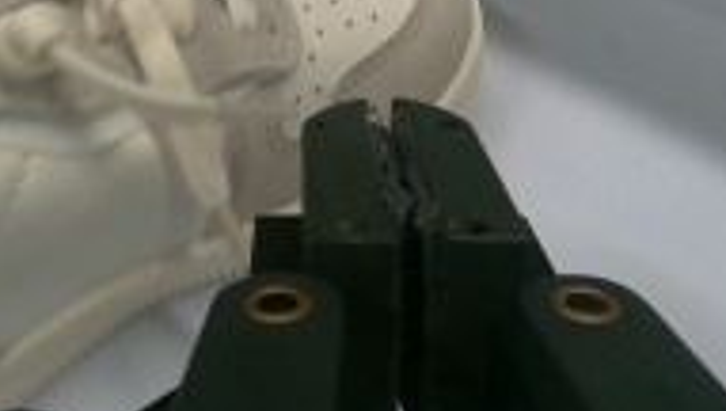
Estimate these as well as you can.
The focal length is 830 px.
* **the point at (431, 279) distance from viewpoint:** 8 centimeters.
* **distance the point at (382, 62) to the point at (412, 348):** 8 centimeters.
* **the point at (412, 348) depth (from camera):** 8 centimeters.
* **nearer of the point at (267, 264) and the point at (382, 62):** The point at (267, 264).
* **lens-to-point at (96, 287) distance:** 15 centimeters.
* **depth at the point at (366, 245):** 8 centimeters.
* **the point at (112, 352) depth estimate:** 17 centimeters.
